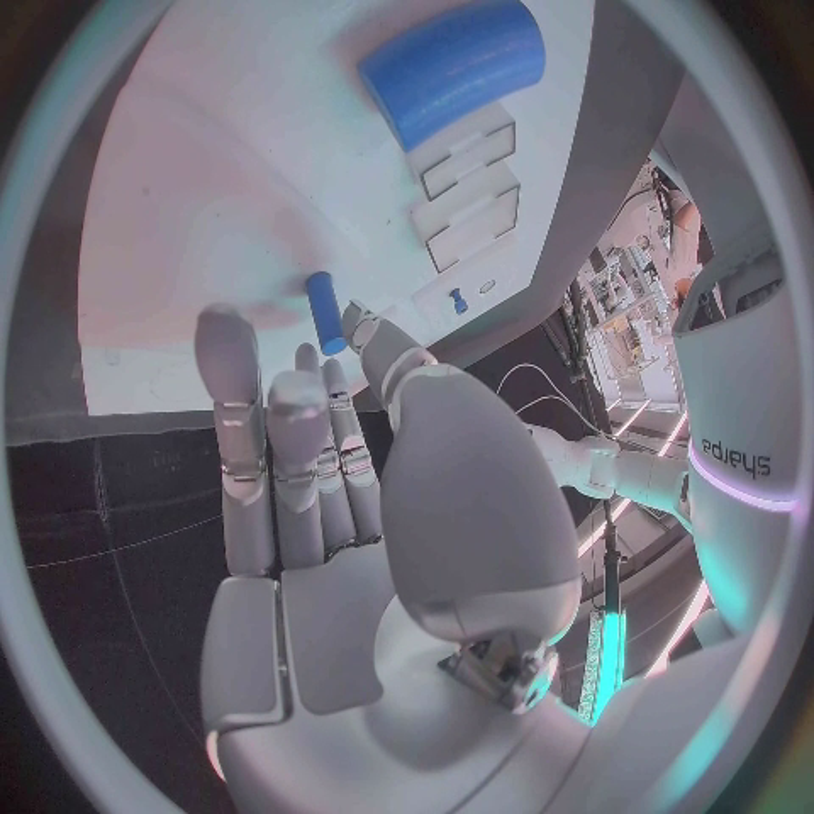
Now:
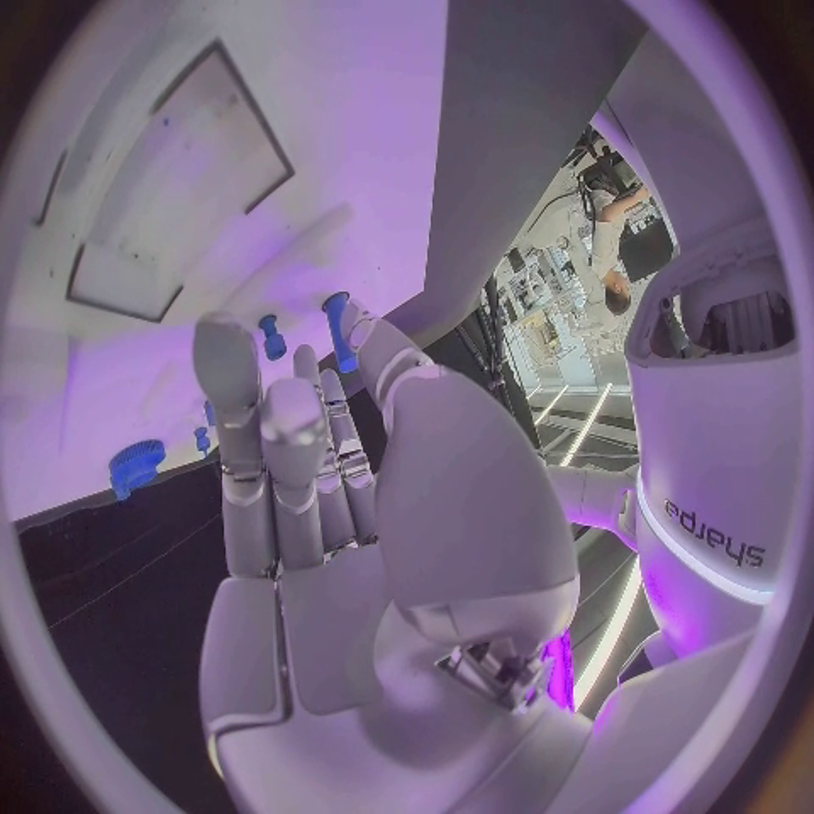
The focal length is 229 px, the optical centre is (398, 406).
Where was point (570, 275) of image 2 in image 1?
[653, 277]
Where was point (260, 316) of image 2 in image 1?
[448, 289]
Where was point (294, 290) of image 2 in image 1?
[469, 277]
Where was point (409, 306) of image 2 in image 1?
[514, 299]
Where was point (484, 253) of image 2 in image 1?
[570, 260]
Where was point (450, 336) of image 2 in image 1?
[536, 332]
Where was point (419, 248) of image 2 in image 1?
[532, 258]
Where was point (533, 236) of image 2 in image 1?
[613, 234]
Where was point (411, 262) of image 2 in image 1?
[525, 266]
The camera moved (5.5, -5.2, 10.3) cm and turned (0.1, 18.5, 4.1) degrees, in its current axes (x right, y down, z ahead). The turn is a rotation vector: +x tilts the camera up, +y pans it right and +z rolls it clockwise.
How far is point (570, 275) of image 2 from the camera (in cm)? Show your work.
Same point in image 1: (653, 277)
Lens distortion: too large to triangulate
Depth by eye ~ 236.4 cm
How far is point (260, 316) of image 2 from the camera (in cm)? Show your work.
Same point in image 1: (448, 289)
Lens distortion: too large to triangulate
Depth by eye ~ 11.8 cm
